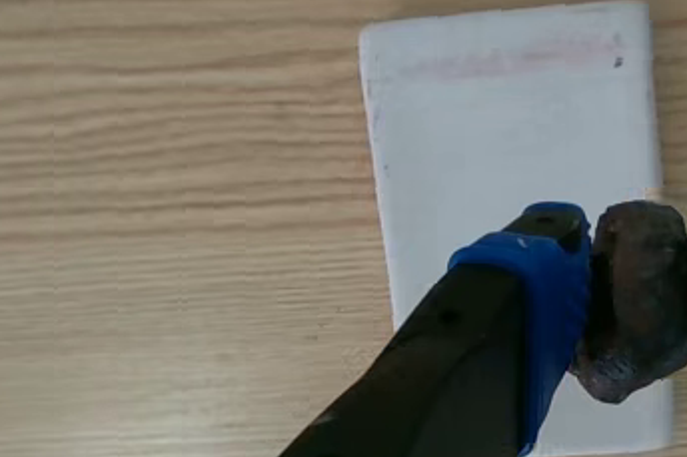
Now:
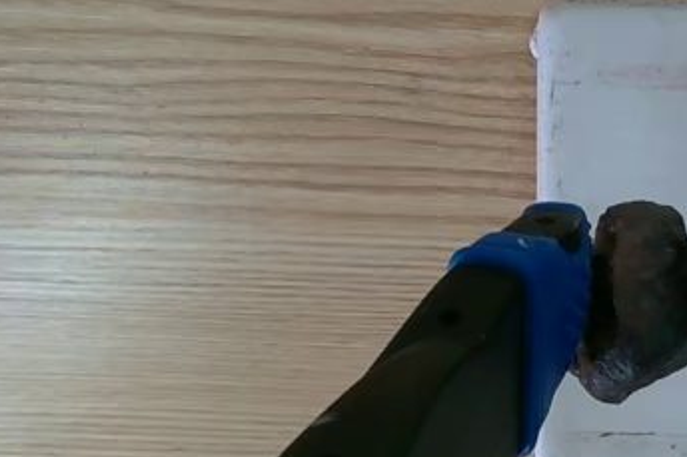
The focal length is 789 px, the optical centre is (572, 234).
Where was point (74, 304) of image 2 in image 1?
[24, 331]
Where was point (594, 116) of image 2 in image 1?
[405, 106]
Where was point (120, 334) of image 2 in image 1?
[60, 356]
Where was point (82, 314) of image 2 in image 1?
[30, 339]
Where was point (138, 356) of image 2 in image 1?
[75, 376]
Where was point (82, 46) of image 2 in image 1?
[34, 108]
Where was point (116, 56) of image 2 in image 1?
[59, 113]
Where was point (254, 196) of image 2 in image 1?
[164, 219]
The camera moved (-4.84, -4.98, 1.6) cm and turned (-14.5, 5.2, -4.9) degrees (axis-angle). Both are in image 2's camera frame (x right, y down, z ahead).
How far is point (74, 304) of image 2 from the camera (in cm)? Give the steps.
Same point in image 1: (24, 331)
Lens distortion: too large to triangulate
Depth ≈ 16.1 cm
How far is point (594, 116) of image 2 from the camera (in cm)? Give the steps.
Same point in image 1: (405, 106)
Lens distortion: small
With the camera's turn undone = (405, 106) rotated by (14.5, -5.2, 4.9) degrees = (333, -138)
Parallax in x = 333 - 594 = -261 px
Pixels from centre = 333 - 572 = -239 px
Depth = (focal length * move right - pixels from centre * move ahead) / parallax = (789 * (-4.84) - (-239) * 1.6) / (-261) = (-3818.76 - (-382.4)) / (-261) = -3436.36 / (-261) = 13.2 cm
